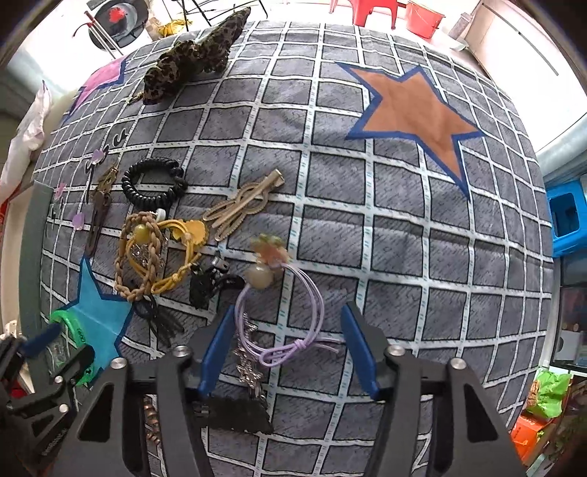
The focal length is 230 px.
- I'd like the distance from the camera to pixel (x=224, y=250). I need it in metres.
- about 0.135 m
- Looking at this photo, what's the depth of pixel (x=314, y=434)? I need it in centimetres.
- about 11.2 cm
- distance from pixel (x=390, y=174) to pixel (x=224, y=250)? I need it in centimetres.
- about 12.0 cm
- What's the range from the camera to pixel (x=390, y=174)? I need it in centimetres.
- about 13.6 cm
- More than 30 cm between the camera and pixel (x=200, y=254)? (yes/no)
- no
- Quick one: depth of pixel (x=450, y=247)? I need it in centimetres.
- about 12.5 cm
